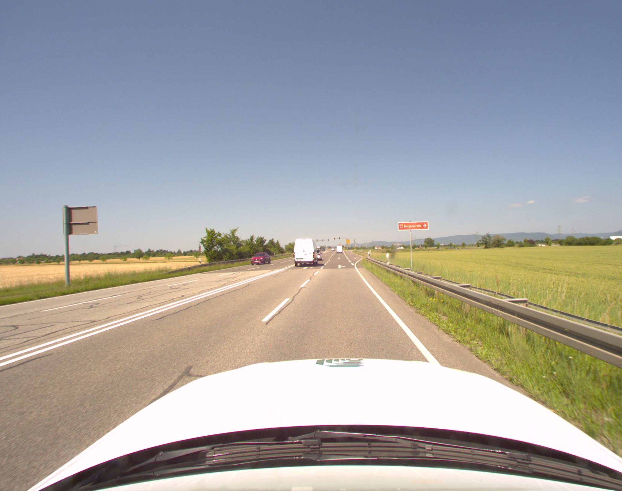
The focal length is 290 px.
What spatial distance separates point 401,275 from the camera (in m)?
12.2

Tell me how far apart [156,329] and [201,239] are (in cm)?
3916

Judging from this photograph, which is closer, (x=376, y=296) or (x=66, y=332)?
(x=66, y=332)

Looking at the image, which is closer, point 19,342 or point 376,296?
point 19,342

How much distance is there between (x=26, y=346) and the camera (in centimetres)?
525

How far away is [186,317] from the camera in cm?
714

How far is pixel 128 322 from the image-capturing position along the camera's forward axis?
6.74 m

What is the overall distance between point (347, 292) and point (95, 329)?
23.3 feet

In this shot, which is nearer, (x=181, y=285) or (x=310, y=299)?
(x=310, y=299)

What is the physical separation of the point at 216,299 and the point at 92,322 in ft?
10.6

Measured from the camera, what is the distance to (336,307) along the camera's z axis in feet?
25.5

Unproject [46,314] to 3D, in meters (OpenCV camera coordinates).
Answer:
(-7.22, 1.89, 8.63)

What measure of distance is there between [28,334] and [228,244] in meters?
40.7

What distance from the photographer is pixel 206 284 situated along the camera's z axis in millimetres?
14461

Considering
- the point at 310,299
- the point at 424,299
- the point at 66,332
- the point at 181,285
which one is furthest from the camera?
the point at 181,285

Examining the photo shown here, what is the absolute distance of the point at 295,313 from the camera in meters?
7.14

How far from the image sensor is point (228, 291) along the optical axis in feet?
37.6

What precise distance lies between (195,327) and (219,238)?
39077 mm

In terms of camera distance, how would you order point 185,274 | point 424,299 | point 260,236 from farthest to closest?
point 260,236
point 185,274
point 424,299

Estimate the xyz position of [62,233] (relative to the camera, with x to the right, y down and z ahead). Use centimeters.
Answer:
(-1601, -73, 2029)

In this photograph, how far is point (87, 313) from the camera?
325 inches

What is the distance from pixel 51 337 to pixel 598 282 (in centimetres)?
2160

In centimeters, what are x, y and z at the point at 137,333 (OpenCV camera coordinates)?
(-333, 168, 592)
